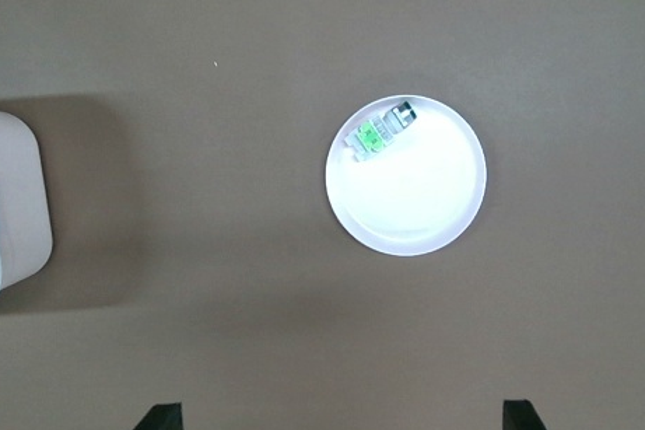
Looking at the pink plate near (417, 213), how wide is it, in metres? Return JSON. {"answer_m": 0.184}
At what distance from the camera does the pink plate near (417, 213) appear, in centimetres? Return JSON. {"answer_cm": 64.3}
